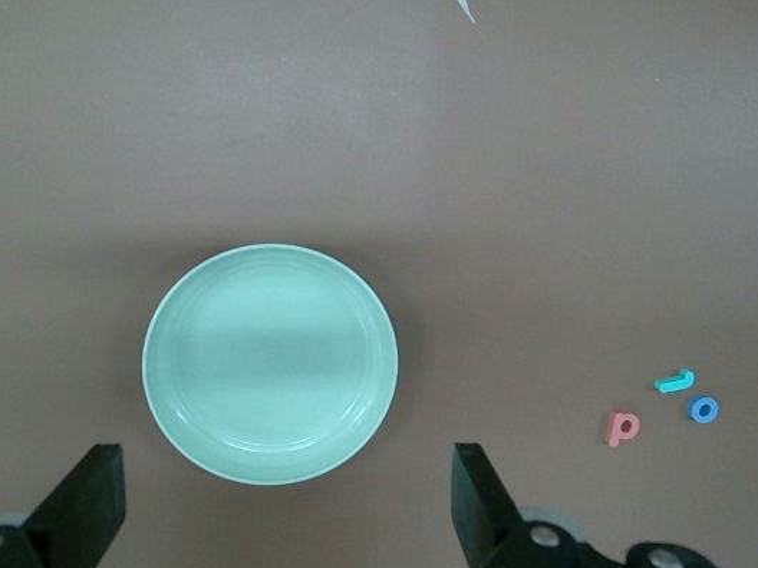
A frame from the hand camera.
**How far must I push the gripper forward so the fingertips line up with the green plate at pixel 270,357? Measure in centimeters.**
28.5 centimeters.

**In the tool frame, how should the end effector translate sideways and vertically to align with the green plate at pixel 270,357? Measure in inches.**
1.3 inches left and 2.1 inches down.

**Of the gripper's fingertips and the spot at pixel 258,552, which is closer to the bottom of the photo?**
The spot at pixel 258,552.

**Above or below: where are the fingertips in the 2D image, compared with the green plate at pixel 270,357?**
Below.

